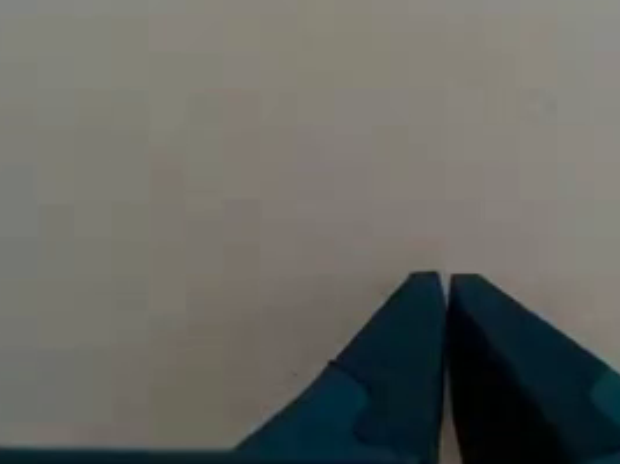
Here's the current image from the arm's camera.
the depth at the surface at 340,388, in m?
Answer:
0.070 m.
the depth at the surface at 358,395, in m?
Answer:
0.068 m.
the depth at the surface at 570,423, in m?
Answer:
0.062 m.
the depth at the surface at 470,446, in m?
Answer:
0.090 m.
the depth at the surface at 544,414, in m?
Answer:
0.064 m.
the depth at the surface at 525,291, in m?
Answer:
0.109 m.
